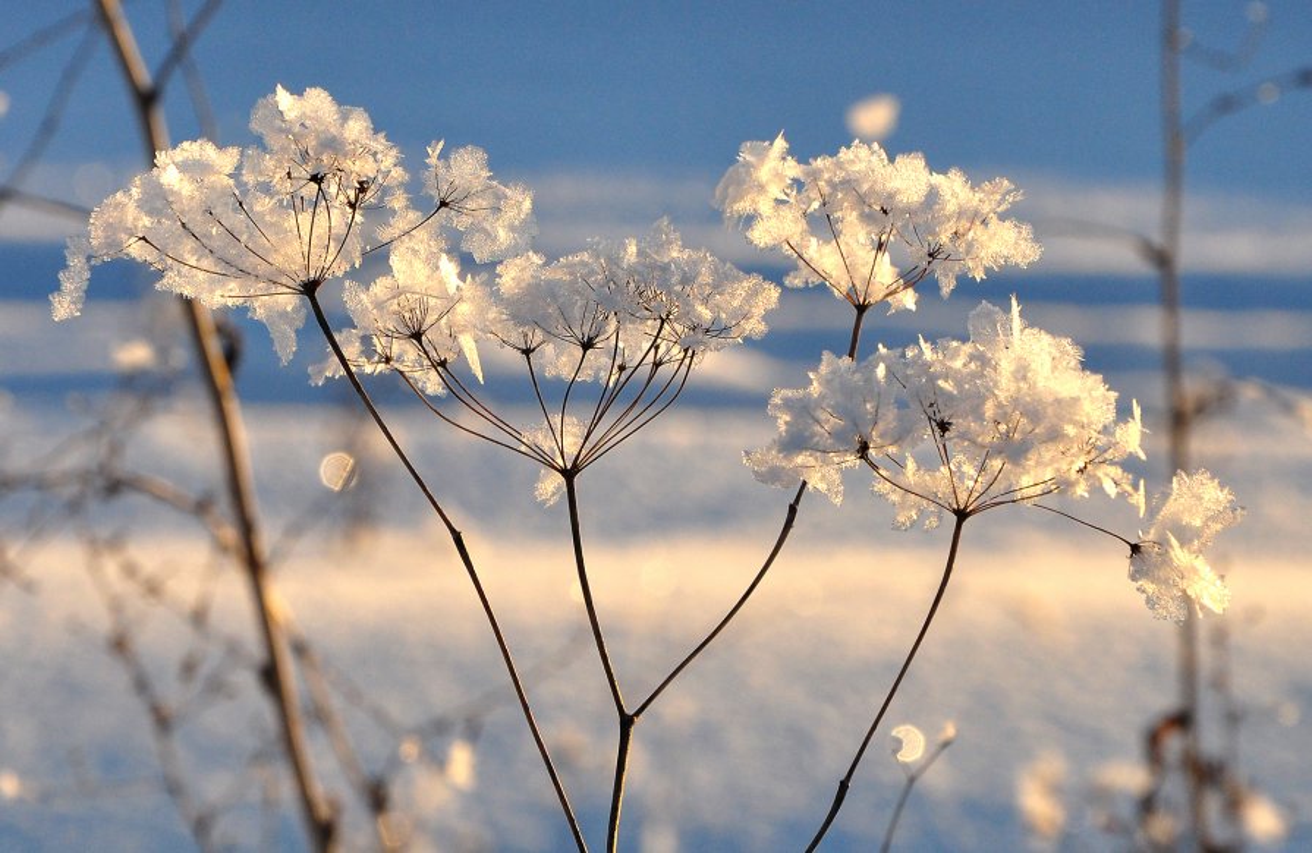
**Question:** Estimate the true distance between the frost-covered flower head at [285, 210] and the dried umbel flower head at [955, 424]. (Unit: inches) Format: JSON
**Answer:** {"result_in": 4.6}

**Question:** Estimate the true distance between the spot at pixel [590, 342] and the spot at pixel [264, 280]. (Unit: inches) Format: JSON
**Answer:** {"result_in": 2.2}

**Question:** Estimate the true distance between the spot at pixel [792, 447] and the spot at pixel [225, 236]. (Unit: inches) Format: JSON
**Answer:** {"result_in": 3.9}

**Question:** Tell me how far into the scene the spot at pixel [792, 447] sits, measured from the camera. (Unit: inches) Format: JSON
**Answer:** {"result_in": 11.5}

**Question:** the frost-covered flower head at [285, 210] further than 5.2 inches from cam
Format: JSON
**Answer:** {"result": true}

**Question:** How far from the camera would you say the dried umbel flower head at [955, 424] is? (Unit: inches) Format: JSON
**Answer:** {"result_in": 11.6}

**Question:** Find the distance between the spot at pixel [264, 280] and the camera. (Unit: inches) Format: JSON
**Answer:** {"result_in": 12.1}

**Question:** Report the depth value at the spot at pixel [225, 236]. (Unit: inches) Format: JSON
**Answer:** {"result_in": 12.0}

